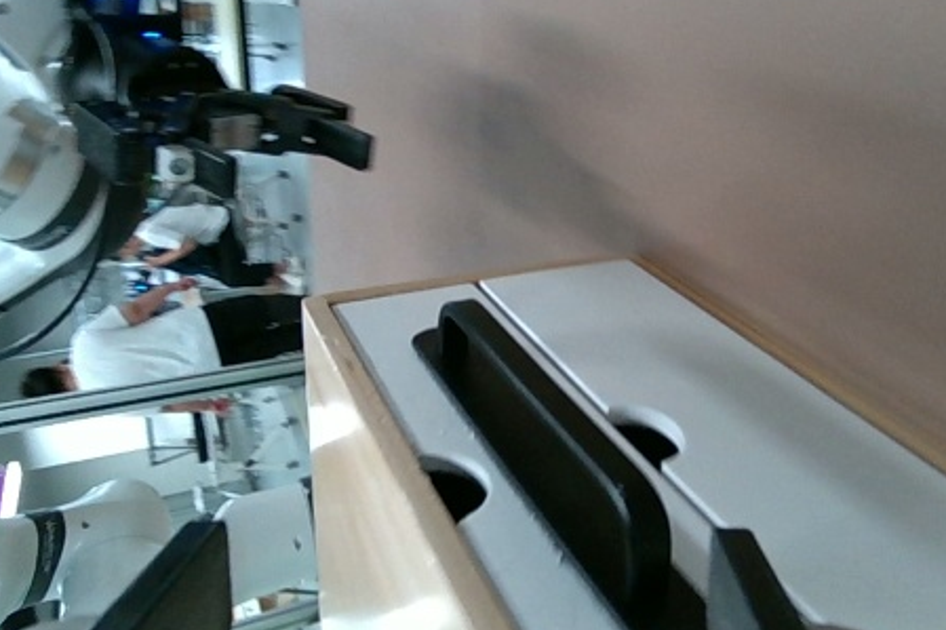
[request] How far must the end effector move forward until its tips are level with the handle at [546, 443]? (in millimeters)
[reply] Still 124 millimeters.
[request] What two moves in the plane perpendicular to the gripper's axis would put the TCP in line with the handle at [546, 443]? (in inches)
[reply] Go 0.7 inches to the right and 1.0 inches down.
